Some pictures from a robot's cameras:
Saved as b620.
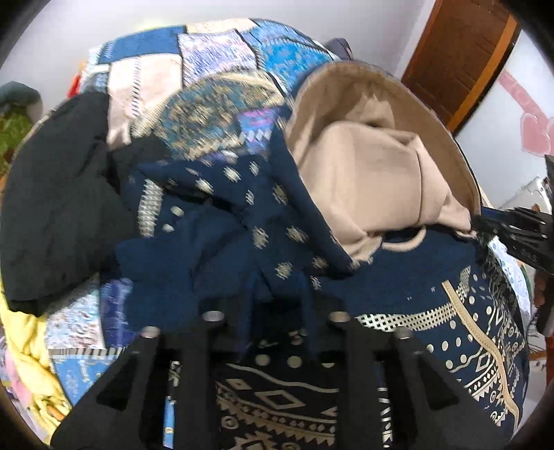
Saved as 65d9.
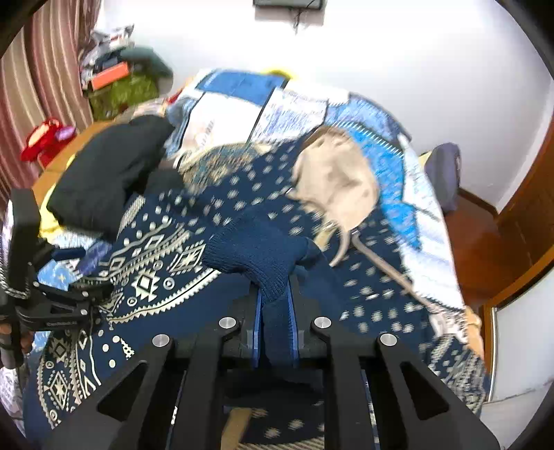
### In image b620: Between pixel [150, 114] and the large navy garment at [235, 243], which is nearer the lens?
the large navy garment at [235, 243]

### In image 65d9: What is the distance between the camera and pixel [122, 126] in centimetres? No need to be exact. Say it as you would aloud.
thirty-one centimetres

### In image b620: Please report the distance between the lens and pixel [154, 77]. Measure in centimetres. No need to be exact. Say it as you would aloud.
thirty centimetres

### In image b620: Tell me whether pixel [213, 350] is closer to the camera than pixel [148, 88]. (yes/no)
yes

